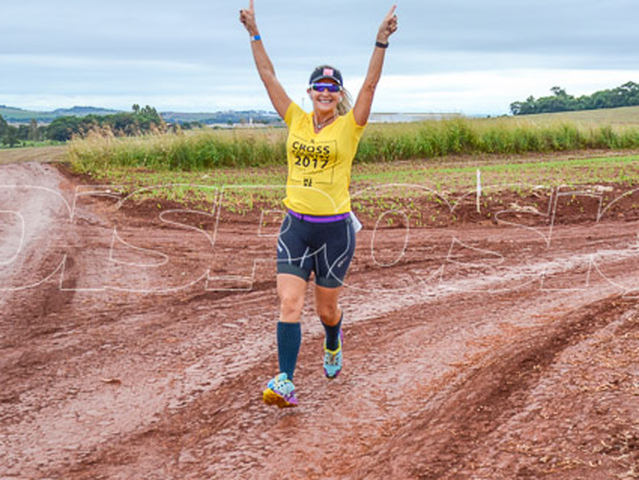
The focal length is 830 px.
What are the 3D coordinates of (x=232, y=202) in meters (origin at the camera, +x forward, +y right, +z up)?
(16.49, -1.73, 0.77)

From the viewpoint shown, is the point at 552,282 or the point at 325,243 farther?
the point at 552,282

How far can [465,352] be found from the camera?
6686 millimetres

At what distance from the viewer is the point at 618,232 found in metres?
12.5

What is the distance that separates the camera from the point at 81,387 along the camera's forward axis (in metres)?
6.06

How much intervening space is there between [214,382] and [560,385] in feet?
8.00

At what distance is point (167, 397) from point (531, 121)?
1180 inches

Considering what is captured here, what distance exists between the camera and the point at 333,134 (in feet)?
18.5

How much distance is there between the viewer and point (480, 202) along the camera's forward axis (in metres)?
15.0

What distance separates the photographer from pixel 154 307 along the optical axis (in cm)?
850

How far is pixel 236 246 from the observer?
39.8 feet

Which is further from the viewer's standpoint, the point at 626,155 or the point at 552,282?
the point at 626,155

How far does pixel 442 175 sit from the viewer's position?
21499mm

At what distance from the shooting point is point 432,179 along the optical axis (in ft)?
65.3

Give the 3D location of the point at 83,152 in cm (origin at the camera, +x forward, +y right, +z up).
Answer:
(2891, -824, 308)

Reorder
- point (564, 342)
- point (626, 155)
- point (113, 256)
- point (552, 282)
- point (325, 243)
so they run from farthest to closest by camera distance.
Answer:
point (626, 155)
point (113, 256)
point (552, 282)
point (564, 342)
point (325, 243)

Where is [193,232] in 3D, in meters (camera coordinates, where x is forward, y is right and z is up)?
(13.59, -2.06, 0.14)

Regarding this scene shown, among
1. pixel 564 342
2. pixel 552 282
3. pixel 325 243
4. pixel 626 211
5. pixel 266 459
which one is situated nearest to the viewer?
pixel 266 459

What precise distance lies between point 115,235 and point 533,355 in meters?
8.52

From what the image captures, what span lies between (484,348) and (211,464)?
2.81 metres

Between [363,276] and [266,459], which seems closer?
[266,459]

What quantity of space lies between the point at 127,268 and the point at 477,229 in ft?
18.5

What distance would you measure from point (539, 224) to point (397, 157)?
50.1 ft
